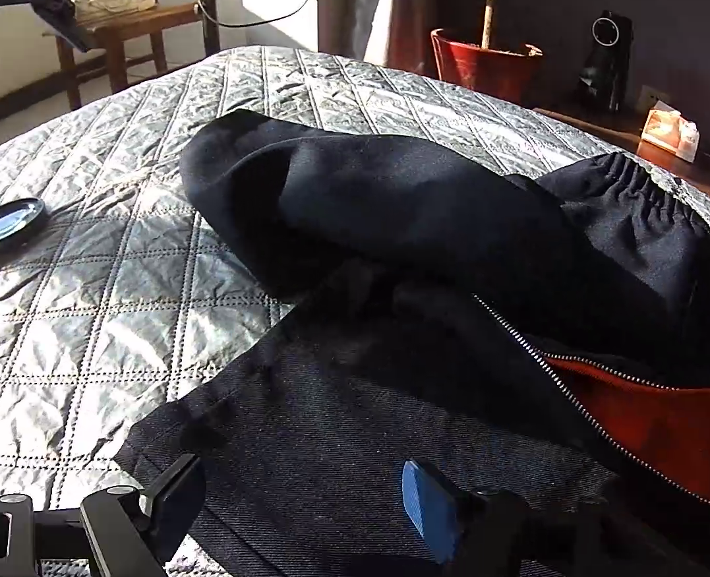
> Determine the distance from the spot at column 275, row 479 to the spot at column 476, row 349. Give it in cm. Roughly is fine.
11 cm
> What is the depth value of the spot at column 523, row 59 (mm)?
950 mm
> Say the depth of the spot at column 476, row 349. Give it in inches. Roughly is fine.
9 in
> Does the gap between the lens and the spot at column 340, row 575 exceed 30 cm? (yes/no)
No
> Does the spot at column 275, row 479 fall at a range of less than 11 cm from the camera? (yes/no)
No
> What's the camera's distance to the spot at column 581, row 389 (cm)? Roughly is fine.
22 cm
